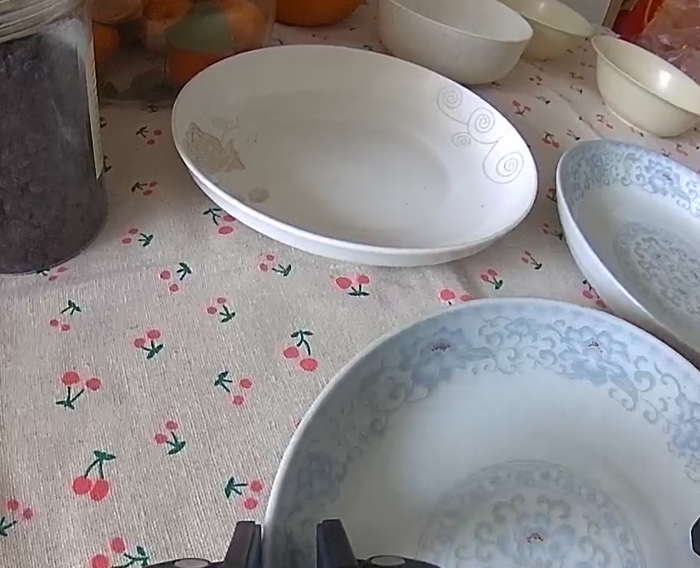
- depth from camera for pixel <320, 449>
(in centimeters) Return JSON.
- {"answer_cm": 17.2}
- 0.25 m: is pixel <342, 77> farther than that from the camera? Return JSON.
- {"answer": true}
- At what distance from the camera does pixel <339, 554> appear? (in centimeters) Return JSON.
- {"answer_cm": 11.4}
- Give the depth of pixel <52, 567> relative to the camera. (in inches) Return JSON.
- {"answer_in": 6.2}
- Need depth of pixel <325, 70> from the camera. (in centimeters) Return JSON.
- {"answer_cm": 34.9}
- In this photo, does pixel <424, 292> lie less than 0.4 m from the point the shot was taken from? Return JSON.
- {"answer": true}
